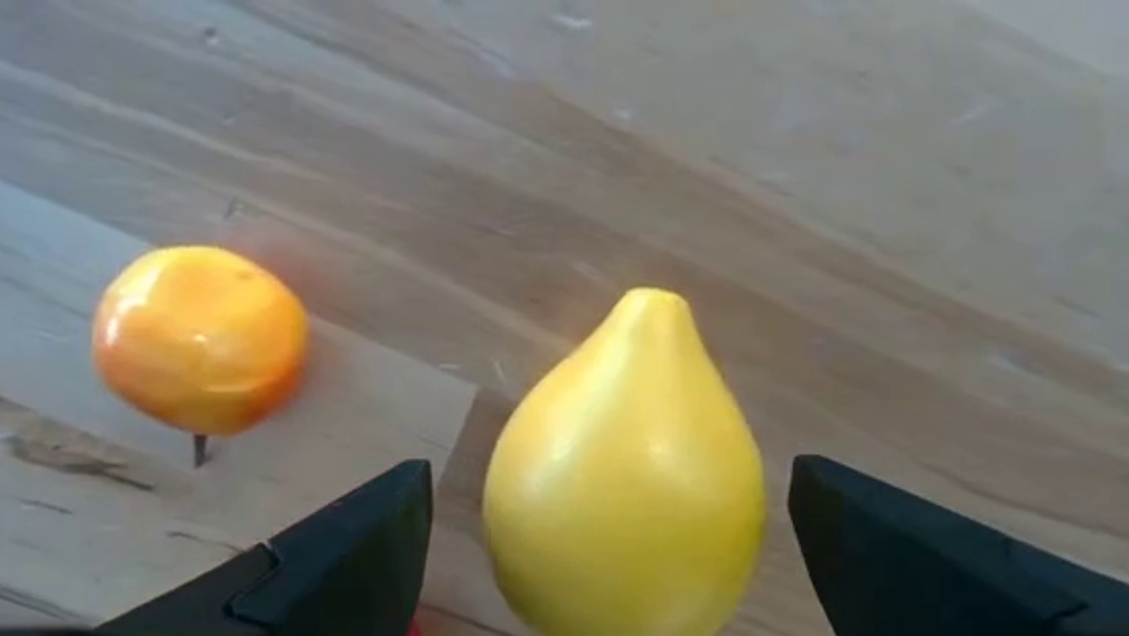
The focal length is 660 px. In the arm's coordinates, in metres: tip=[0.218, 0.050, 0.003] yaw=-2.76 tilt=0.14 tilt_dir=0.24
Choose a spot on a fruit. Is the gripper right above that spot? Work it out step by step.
Fruit: pixel (622, 482)
Where the gripper would land: (628, 482)
Offset right in the picture ≈ 0.001 m
Offset up in the picture ≈ 0.009 m
Picture right, in the arm's axes = (cos(yaw), sin(yaw)) = (cos(-2.76), sin(-2.76)) = (-0.928, -0.372)
Picture up, in the arm's axes = (-sin(yaw), cos(yaw)) = (0.372, -0.928)
Move = offset right · picture right + offset up · picture up = 0.001 · (-0.928, -0.372) + 0.009 · (0.372, -0.928) = (0.002, -0.009) m
Goal = tip + move = (0.218, 0.050) + (0.002, -0.009) = (0.220, 0.041) m
Length of the move = √(0.002² + (-0.009)²) = 0.009 m
Lined up (within 0.02 m)? 0.009 < 0.02, so yes
